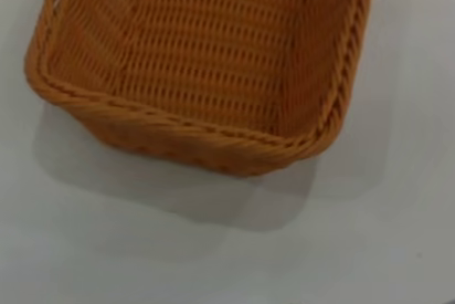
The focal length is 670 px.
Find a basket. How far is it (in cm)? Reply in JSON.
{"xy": [205, 38], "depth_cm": 52.7}
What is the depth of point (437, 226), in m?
0.47
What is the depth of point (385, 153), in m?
0.49
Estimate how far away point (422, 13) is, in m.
0.54
